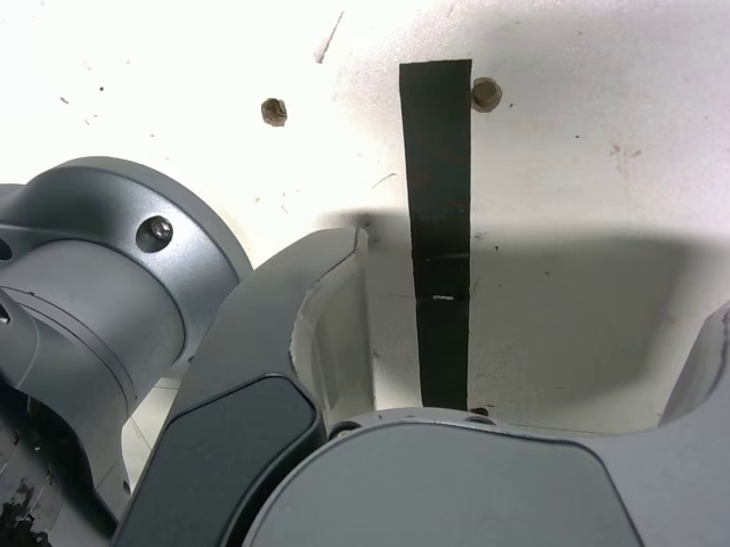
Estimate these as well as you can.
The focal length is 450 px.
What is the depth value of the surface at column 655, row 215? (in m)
0.133
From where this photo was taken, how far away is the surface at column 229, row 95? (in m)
0.140
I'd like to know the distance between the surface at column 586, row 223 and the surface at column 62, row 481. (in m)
0.176
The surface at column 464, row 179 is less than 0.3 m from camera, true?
Yes
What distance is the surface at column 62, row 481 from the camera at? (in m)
0.128
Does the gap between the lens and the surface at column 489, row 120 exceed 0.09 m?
Yes
